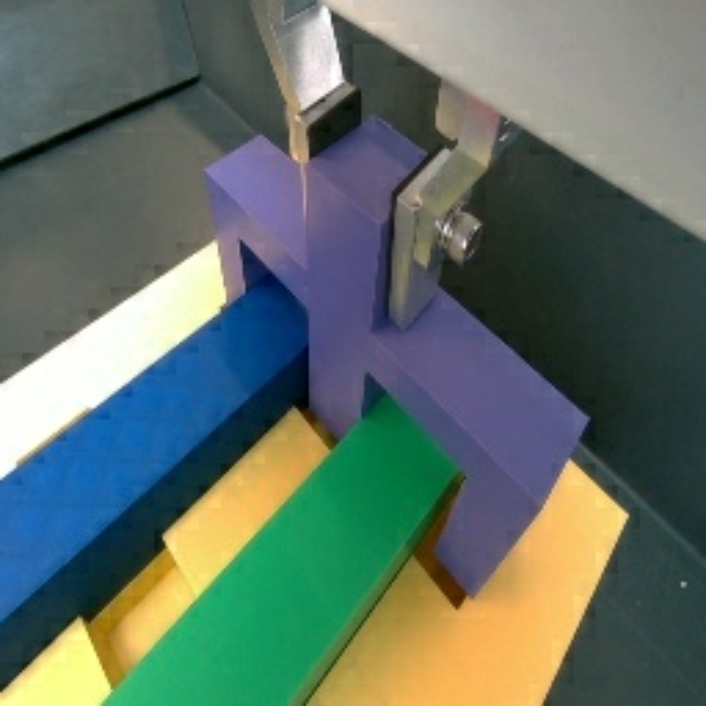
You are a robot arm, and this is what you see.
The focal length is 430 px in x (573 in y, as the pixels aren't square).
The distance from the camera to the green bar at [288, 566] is 141 mm.
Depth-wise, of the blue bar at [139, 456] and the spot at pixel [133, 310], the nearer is the blue bar at [139, 456].
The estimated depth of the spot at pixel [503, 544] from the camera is 138 mm.
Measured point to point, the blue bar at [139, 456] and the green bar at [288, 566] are 63 mm apart.
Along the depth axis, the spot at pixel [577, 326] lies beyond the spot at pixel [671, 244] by 44 mm.
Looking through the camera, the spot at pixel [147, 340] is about 215 mm away.
